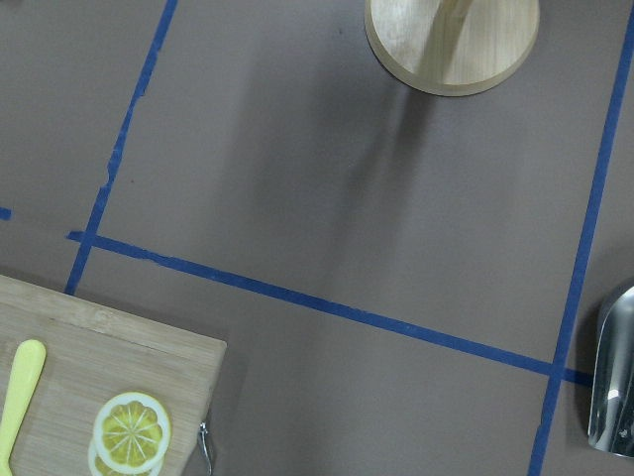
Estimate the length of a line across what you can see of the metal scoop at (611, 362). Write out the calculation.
True size ≈ 12.1 cm
Edges: (611, 294), (611, 451)
Size in the image = 451 - 294 = 157 px
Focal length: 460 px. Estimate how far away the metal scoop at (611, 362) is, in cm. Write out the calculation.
Depth = focal length · true size / size in the image = 460 · 12.1 / 157 = 35.5 cm
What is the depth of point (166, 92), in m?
0.400
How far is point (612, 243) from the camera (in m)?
0.376
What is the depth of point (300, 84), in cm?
39.9
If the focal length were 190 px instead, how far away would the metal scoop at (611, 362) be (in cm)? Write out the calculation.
Depth = focal length · true size / size in the image = 190 · 12.1 / 157 = 14.6 cm
